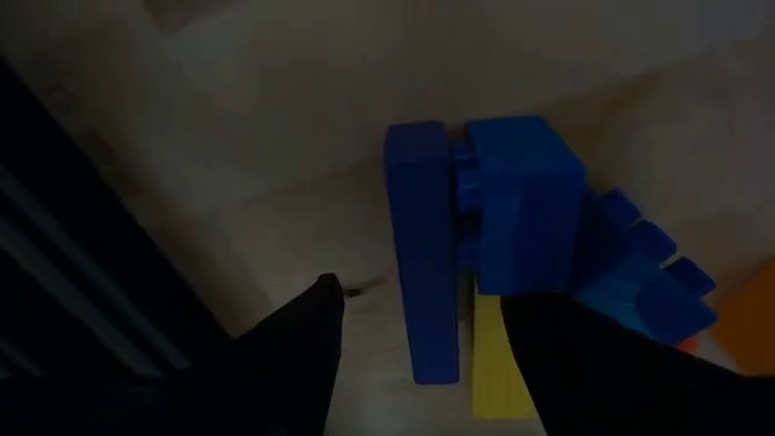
To line the gripper up with the long blue block seen at (418, 155), it needs to move 0.4 cm left.
Looking through the camera, the yellow block seen at (501, 397) is about 13.8 cm away.
Compared with the jaws, the yellow block seen at (501, 397) is off to the right.
In the wrist camera image, pointing straight at the long blue block seen at (418, 155) requires the gripper to move up.
